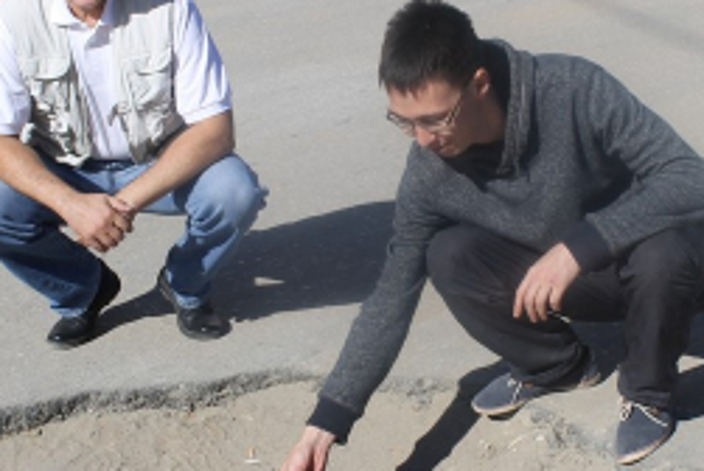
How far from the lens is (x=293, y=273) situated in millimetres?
5396

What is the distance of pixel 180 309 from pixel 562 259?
1.57 meters

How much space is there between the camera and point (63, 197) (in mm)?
4432

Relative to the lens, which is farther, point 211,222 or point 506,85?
point 211,222

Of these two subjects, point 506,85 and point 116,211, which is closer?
point 506,85

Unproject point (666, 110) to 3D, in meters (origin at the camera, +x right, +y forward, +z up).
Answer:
(1.31, 6.77, 0.52)

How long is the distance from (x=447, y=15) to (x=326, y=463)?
50.4 inches

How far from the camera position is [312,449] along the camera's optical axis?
12.4 ft

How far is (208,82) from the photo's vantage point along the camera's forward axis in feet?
15.2

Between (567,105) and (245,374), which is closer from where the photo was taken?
(567,105)

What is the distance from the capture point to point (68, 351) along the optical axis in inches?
191

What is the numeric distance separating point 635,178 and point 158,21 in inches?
58.2

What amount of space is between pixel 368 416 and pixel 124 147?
107 cm

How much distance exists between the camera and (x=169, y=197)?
190 inches

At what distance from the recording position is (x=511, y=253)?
400cm

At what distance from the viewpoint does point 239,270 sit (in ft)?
17.9

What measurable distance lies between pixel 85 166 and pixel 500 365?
4.44 ft

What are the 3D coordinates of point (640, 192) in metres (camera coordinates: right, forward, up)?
(0.67, 3.79, 0.10)

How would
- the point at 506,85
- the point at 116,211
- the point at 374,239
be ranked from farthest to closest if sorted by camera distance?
the point at 374,239
the point at 116,211
the point at 506,85

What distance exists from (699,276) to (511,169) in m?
0.52

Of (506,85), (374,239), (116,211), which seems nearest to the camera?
(506,85)

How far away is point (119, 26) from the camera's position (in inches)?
181

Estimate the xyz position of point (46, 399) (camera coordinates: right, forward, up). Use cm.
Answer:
(-84, 451, -45)
